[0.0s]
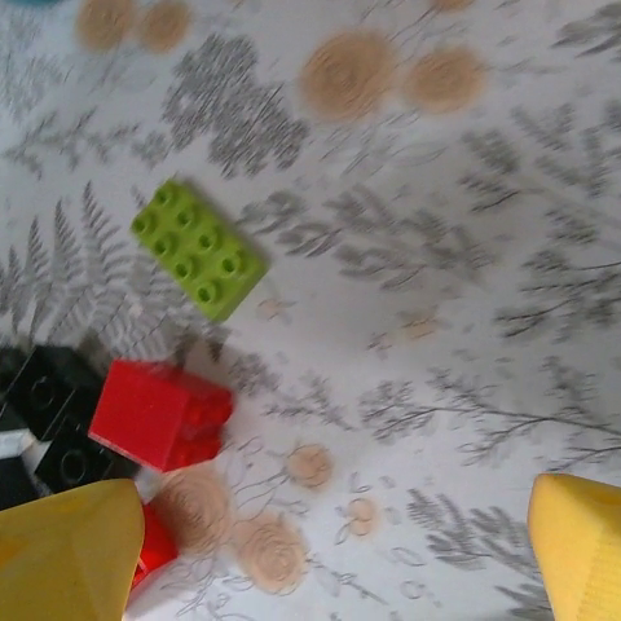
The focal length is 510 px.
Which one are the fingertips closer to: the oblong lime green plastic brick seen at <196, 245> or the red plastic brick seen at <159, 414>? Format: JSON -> {"answer": "red plastic brick"}
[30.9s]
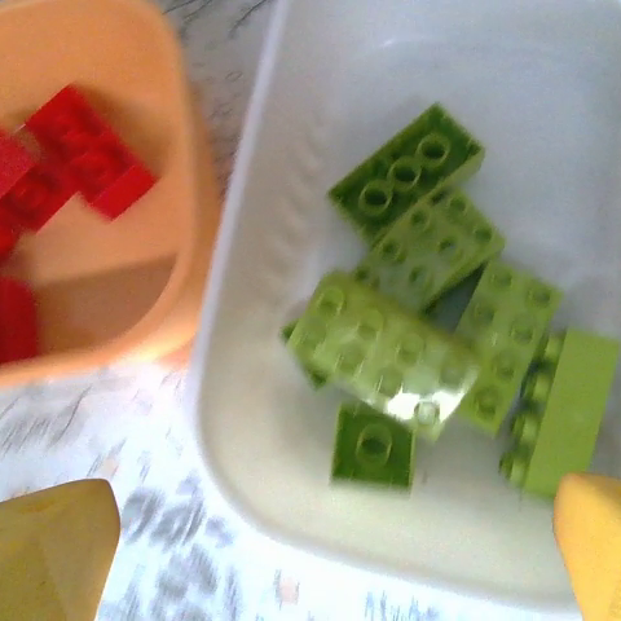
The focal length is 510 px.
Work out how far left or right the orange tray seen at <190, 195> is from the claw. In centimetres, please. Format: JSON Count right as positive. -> {"right_cm": -5.1}
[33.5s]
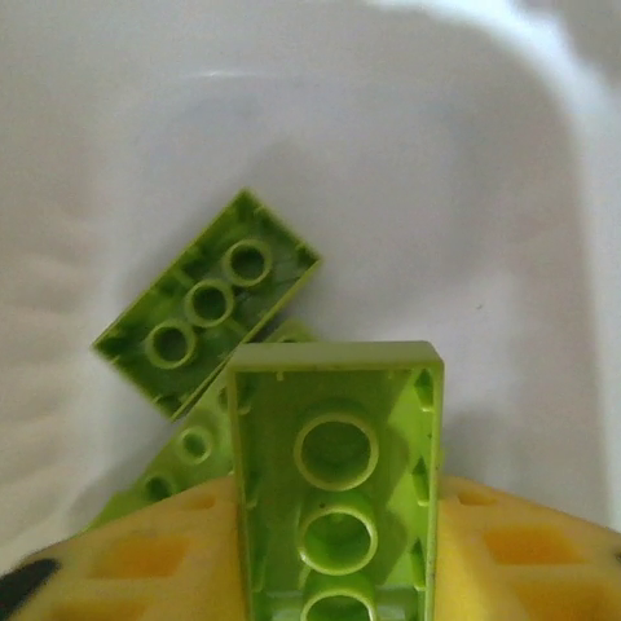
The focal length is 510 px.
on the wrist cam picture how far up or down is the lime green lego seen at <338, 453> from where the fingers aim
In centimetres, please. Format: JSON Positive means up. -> {"up_cm": 1.6}
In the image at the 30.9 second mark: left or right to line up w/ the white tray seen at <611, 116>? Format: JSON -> {"answer": "right"}
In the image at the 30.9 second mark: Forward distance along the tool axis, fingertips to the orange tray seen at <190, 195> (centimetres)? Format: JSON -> {"answer_cm": 11.5}
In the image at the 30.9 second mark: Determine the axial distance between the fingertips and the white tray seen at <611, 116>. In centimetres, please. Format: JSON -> {"answer_cm": 17.2}
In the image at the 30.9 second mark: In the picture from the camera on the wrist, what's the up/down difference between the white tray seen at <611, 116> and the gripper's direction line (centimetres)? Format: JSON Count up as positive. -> {"up_cm": 5.5}
